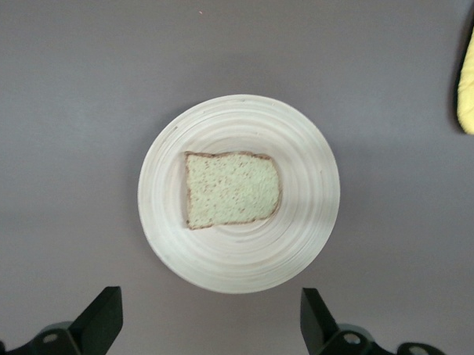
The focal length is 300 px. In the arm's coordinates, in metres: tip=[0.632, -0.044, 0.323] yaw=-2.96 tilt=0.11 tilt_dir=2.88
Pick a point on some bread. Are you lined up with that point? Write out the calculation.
Bread: at (233, 187)
Spot straight below the gripper: (203, 205)
Error right in the image ≈ 0.045 m
Error up in the image ≈ 0.026 m
Image right, in the arm's axes = (cos(yaw), sin(yaw)) = (cos(-2.96), sin(-2.96)) = (-0.984, -0.181)
Image up, in the arm's axes = (-sin(yaw), cos(yaw)) = (0.181, -0.984)
Move = error right * image right + error up * image up = 0.045 * (-0.984, -0.181) + 0.026 * (0.181, -0.984) = (-0.040, -0.034) m
Target = tip + move = (0.632, -0.044) + (-0.040, -0.034) = (0.592, -0.078) m
Distance to move = sqrt((-0.040)^2 + (-0.034)^2) = 0.052 m
Lined up (within 0.02 m)? 0.052 >= 0.02, so no
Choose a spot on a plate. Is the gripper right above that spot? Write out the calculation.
Plate: at (244, 258)
Spot straight below the gripper: (203, 205)
Error right in the image ≈ 0.064 m
Error up in the image ≈ -0.091 m
Image right, in the arm's axes = (cos(yaw), sin(yaw)) = (cos(-2.96), sin(-2.96)) = (-0.984, -0.181)
Image up, in the arm's axes = (-sin(yaw), cos(yaw)) = (0.181, -0.984)
Move = error right * image right + error up * image up = 0.064 * (-0.984, -0.181) + (-0.091) * (0.181, -0.984) = (-0.079, 0.078) m
Target = tip + move = (0.632, -0.044) + (-0.079, 0.078) = (0.553, 0.034) m
Distance to move = sqrt((-0.079)^2 + 0.078^2) = 0.111 m
Lined up (within 0.02 m)? 0.111 >= 0.02, so no
